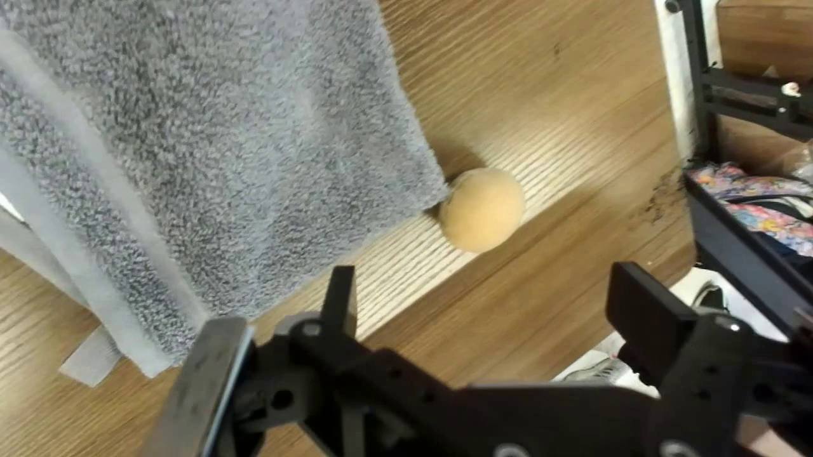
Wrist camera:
Tell me if the tan ball would slide into a 30 millimetres opening without touching the sides. Return JSON. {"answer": false}
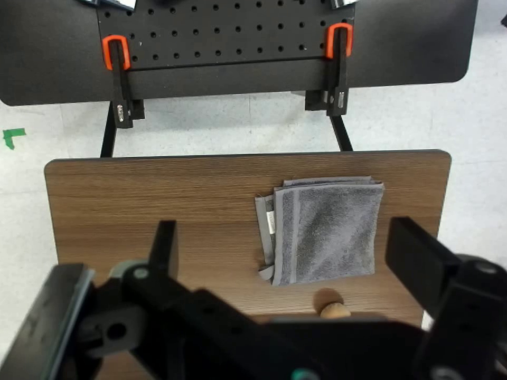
Tell me if the towel would slide into a 260 millimetres opening without touching the sides. Return JSON. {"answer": true}
